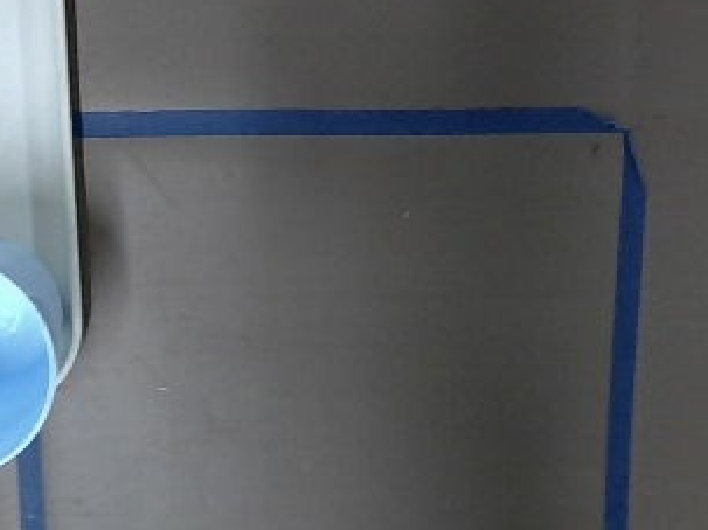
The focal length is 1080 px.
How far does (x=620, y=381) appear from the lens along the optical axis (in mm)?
451

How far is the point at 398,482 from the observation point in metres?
0.449

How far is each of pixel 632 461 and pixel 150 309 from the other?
0.207m

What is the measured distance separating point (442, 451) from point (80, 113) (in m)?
0.199

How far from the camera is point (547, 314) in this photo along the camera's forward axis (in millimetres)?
442

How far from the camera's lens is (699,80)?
1.411 ft

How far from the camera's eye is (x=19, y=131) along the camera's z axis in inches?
15.90

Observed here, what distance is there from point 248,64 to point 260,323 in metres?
0.102

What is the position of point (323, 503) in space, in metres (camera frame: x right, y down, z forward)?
(-0.013, 0.099, 0.448)

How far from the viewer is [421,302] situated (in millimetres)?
435

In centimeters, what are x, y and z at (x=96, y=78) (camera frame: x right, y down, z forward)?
(-9.8, -7.1, 40.5)

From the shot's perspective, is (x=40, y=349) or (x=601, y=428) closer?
(x=40, y=349)

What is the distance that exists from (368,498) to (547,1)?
0.686ft

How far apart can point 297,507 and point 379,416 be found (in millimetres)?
51

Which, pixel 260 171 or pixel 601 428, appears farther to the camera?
pixel 601 428

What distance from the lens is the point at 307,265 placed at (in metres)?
0.428

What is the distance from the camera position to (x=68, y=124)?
398 millimetres

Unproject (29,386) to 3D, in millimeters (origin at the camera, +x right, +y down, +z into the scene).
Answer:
(-119, 45, 389)

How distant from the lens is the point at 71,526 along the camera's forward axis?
1.439 feet

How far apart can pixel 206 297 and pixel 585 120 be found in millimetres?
162

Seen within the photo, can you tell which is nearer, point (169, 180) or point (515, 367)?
point (169, 180)
